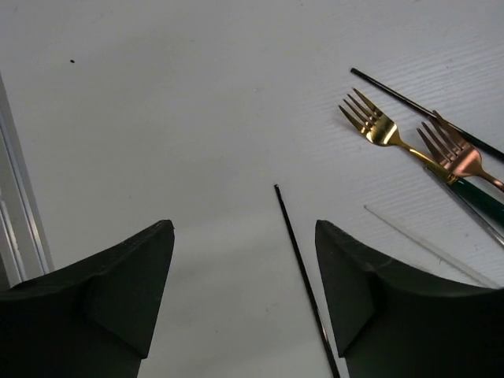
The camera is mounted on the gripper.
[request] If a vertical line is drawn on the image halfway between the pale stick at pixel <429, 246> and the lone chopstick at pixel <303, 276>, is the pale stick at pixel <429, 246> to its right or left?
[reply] right
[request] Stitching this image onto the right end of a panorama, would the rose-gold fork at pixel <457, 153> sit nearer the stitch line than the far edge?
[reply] no
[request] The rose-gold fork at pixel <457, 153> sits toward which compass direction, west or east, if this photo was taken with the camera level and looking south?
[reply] west
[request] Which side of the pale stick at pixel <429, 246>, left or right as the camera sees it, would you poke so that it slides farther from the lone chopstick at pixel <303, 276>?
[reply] left
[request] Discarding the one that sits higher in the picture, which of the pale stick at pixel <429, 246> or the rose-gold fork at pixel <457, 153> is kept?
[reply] the pale stick
